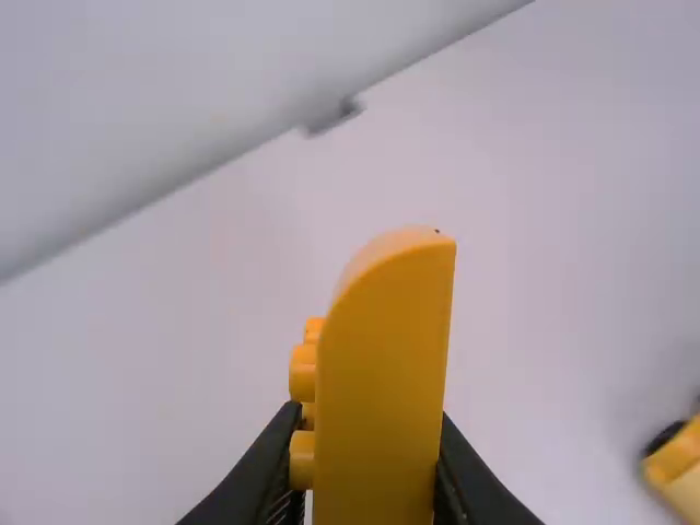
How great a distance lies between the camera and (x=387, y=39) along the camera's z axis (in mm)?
466

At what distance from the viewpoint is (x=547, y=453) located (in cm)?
23.7

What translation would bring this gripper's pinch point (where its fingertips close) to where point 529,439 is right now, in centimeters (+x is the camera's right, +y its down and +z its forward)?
(9.7, 6.4, 14.8)

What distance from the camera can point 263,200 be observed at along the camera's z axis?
39.8cm

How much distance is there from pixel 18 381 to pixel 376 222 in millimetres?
304

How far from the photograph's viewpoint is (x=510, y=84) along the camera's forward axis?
44.1cm

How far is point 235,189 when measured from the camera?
16.33 inches

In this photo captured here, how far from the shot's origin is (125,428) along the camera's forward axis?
0.939 ft

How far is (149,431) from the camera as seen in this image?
11.10 inches

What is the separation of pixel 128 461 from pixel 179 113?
29.2 cm

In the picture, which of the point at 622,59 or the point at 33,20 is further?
the point at 622,59

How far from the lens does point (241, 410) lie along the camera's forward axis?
280mm

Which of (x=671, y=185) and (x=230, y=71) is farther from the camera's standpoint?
(x=230, y=71)

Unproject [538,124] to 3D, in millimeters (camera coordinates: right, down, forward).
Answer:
(168, -133, 397)

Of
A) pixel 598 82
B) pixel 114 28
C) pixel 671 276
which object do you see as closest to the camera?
pixel 671 276

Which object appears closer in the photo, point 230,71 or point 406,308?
point 406,308

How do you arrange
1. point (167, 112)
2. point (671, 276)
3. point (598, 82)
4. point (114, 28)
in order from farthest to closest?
point (598, 82) → point (167, 112) → point (114, 28) → point (671, 276)

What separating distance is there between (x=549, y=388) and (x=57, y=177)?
41.9 centimetres

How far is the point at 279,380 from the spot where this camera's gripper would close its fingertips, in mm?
206

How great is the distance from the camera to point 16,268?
39.2 centimetres

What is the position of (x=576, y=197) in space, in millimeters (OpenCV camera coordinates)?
(174, -55, 339)

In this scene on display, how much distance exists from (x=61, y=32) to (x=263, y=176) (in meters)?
0.185

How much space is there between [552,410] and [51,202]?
16.95 inches

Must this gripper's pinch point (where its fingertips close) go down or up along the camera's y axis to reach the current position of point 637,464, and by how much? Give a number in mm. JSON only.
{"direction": "down", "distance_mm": 72}

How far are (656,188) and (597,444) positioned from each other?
21.2 cm

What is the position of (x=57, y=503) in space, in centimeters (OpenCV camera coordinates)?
(-18.8, 14.8, 26.4)

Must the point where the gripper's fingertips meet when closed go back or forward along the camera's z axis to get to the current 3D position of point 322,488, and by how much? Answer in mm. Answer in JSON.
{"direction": "back", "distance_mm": 27}
